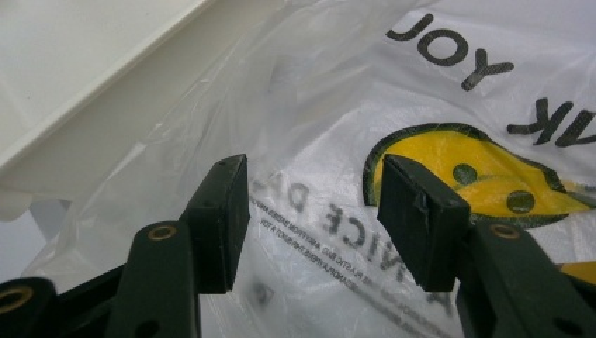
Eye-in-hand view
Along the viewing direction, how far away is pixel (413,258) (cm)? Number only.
8.8
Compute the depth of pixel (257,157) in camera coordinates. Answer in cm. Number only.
17.9
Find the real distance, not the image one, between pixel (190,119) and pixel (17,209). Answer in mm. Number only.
84
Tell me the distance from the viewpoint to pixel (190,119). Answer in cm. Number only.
13.2
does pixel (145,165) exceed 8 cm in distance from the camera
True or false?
true
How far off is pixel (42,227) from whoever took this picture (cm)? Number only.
19.2
